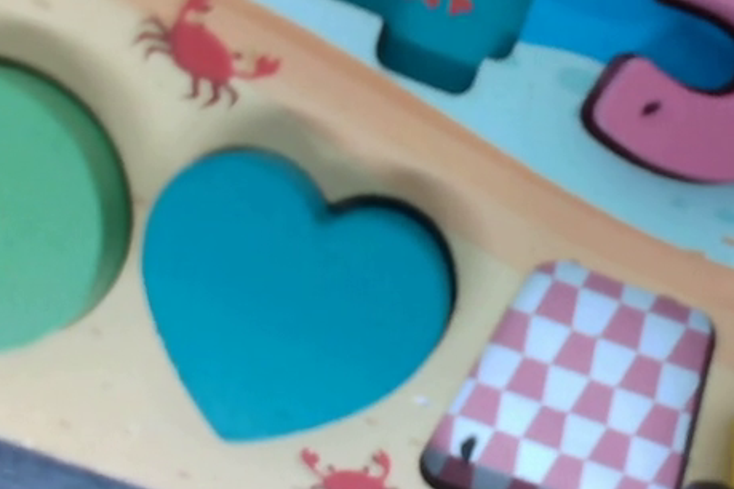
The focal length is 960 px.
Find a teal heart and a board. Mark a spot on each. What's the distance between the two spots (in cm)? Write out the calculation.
Teal heart: pixel (288, 285), depth ≈ 9.0 cm
Board: pixel (520, 224), depth ≈ 9.4 cm
Difference in the image plane ≈ 2.3 cm
Depth difference = 9.4 - 9.0 = 0.4 cm
Distance = sqrt(difference in the image plane^2 + depth difference^2) = sqrt(2.3^2 + 0.4^2) = 2.3 cm
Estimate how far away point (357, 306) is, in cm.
9.1
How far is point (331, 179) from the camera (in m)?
0.09
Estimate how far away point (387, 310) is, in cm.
9.1
